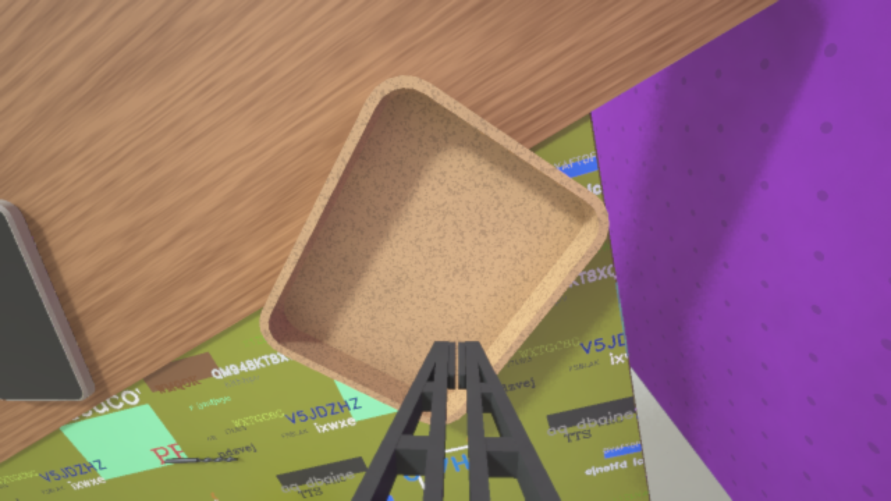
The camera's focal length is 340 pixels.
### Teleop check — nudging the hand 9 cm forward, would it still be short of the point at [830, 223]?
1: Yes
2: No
1

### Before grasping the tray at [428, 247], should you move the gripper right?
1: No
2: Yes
1

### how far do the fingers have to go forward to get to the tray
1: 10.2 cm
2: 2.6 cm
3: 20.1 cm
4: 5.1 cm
1

